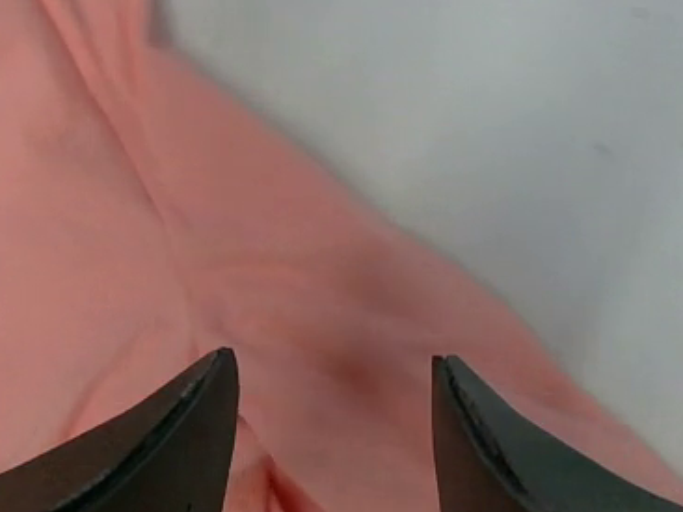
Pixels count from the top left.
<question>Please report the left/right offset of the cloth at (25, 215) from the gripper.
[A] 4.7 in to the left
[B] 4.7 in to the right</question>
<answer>A</answer>
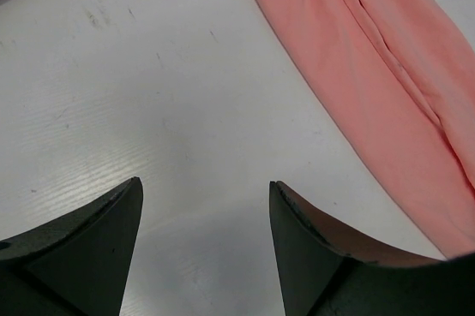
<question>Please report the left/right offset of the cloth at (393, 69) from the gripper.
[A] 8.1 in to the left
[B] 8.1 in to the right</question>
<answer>B</answer>
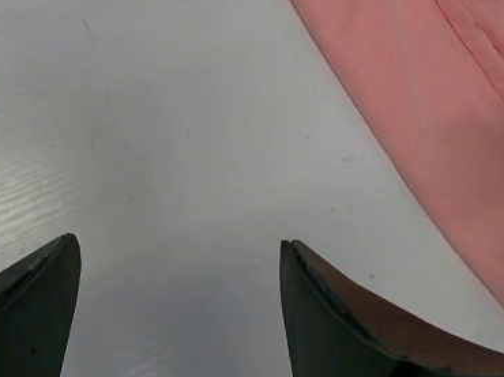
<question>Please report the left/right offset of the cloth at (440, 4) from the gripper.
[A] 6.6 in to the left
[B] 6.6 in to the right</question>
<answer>B</answer>
